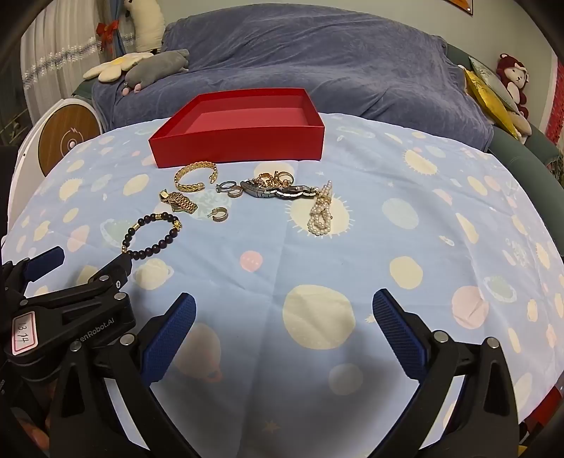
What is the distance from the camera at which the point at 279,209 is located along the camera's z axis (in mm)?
221

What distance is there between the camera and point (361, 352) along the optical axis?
0.127 meters

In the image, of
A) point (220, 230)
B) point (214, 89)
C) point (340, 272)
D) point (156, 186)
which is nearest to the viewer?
point (340, 272)

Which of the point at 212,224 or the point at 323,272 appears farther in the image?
the point at 212,224

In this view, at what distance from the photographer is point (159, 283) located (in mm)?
161

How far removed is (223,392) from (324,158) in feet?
0.956

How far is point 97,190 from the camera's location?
0.253m

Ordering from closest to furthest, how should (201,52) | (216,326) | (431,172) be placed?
(216,326) → (431,172) → (201,52)

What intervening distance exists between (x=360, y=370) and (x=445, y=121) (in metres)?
1.088

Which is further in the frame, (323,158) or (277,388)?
(323,158)

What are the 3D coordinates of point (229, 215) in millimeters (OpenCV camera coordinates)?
(-54, -13, 215)

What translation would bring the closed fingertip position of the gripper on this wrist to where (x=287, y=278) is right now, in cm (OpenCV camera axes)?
(0.3, 0.3, 3.9)

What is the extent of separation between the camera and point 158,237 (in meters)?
0.193

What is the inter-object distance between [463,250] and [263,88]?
46.2 cm

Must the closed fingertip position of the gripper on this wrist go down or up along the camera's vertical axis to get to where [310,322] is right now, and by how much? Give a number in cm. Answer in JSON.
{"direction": "down", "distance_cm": 3.1}

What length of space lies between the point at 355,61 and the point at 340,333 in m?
1.308

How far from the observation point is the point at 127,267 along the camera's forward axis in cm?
13.5

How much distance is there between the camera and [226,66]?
967 mm

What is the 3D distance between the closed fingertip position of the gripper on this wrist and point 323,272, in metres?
0.053

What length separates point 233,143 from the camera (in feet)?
0.848

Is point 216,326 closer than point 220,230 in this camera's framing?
Yes

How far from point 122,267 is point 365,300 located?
0.183 m

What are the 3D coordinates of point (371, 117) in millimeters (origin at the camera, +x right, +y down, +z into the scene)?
(372, -465, 766)

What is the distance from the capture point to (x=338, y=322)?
0.468 feet

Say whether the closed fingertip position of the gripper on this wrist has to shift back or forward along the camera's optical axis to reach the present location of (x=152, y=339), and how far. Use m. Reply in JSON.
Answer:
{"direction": "back", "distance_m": 0.065}

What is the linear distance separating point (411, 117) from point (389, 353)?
964 millimetres

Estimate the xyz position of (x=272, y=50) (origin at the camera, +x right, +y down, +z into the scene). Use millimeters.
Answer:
(-57, -998, 916)
